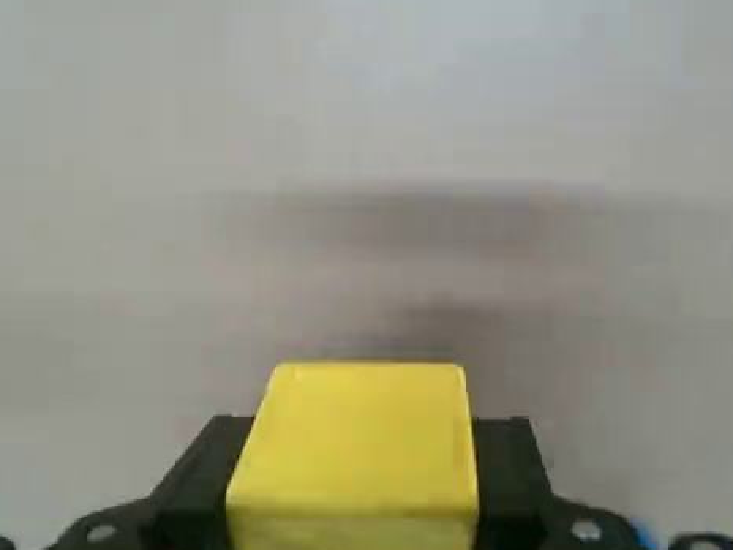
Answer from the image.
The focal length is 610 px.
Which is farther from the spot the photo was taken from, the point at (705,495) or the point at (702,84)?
the point at (705,495)
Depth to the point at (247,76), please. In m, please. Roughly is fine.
0.28 meters
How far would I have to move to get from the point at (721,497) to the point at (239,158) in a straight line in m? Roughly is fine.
0.30 meters
